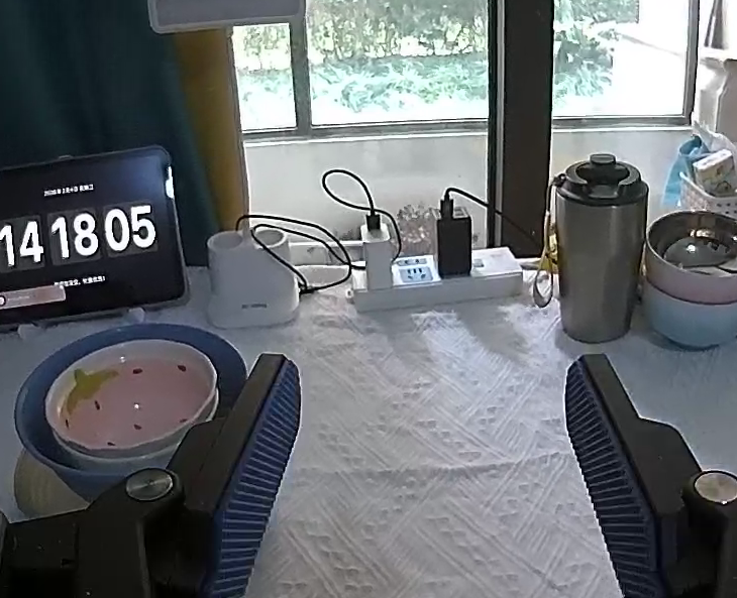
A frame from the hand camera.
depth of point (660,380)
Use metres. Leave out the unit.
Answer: 0.513
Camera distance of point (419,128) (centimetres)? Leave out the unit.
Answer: 217.5
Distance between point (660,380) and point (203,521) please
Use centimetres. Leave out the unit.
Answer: 51.8
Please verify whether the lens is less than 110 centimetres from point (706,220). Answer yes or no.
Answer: yes
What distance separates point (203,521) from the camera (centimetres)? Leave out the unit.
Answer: 8.1
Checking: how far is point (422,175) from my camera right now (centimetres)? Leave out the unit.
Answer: 218.0
